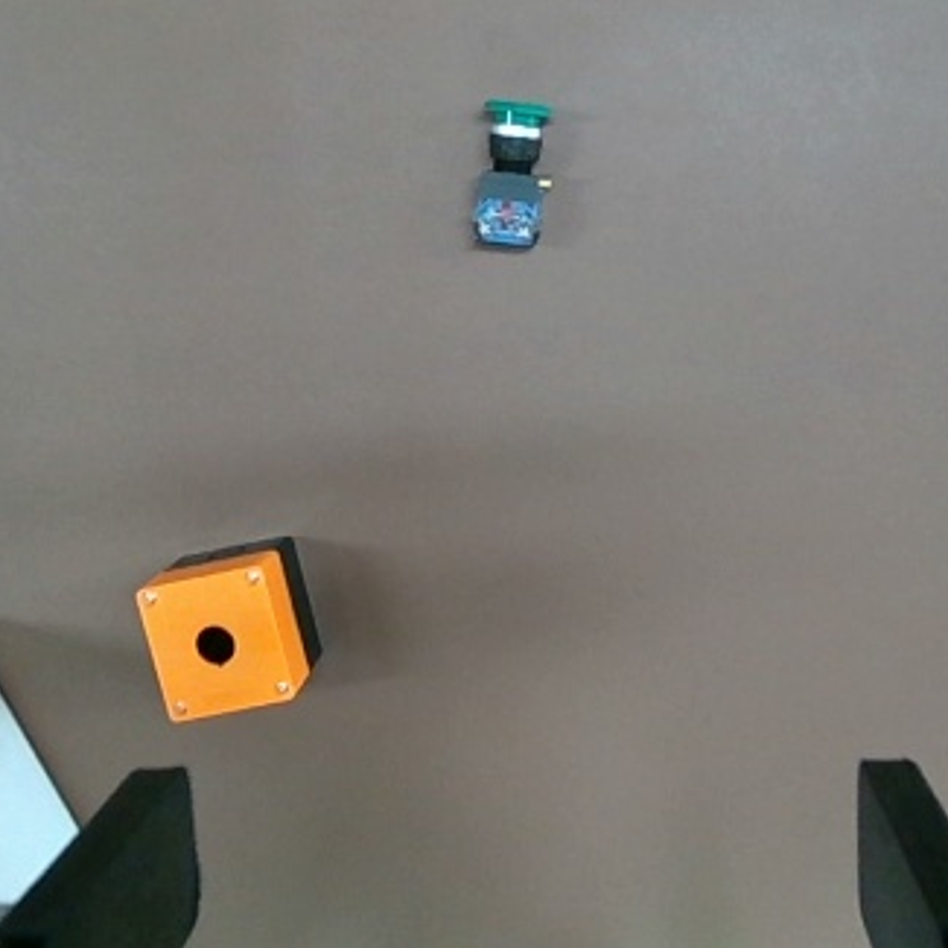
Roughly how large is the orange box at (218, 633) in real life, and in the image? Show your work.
Physical size ≈ 8.8 cm
Endpoints: (149, 651), (310, 611)
Size in the image = √((310 - 149)² + (651 - 611)²) = 166 px
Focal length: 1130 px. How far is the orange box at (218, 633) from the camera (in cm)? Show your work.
Distance = focal length · physical size / size in the image = 1130 · 8.8 / 166 = 59.9 cm
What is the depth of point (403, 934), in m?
0.71
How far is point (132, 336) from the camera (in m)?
0.66
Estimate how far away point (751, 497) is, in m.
0.67
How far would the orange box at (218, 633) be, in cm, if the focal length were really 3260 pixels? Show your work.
Distance = focal length · physical size / size in the image = 3260 · 8.8 / 166 = 172.8 cm
